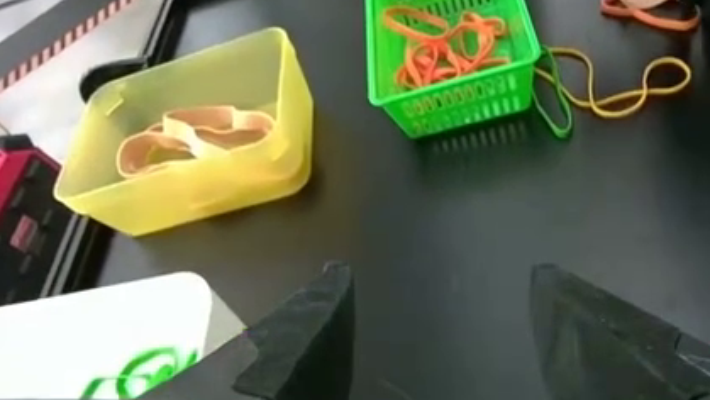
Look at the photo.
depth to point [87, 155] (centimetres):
45.5
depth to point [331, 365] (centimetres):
8.3
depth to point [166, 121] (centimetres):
47.2
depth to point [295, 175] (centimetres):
40.6
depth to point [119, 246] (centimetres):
46.6
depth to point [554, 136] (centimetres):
36.1
